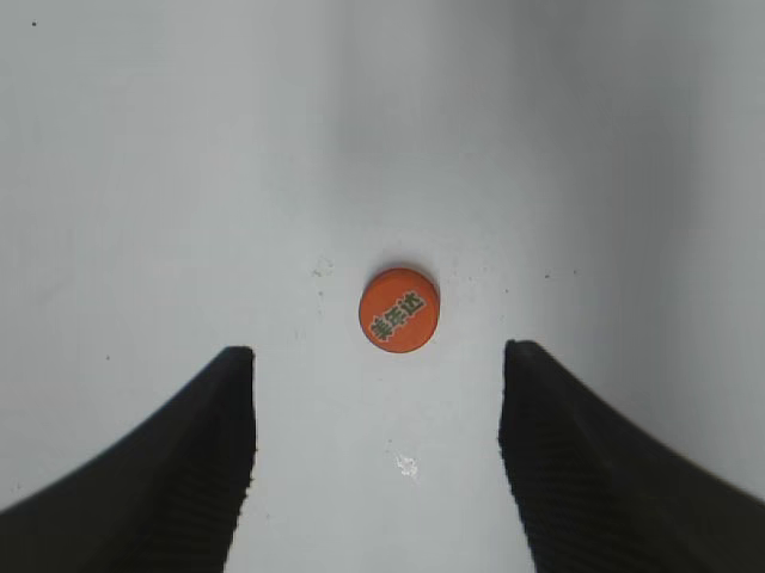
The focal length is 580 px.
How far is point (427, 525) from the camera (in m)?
0.224
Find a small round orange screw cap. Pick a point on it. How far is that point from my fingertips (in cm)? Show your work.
Where the fingertips would meet: at (379, 387), depth ≈ 12.1 cm
Small round orange screw cap: at (399, 307), depth ≈ 19.2 cm
Forward = object depth − fingertip depth = 19.2 − 12.1 = 7.1 cm
Right of the fingertips ≈ 0.6 cm
Down from the fingertips ≈ -1.1 cm
Straight-line distance = √(forward² + right² + down²) = √(7.1² + 0.6² + (-1.1)²) = 7.2 cm
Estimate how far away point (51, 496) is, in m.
0.070
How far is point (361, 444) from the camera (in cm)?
22.0
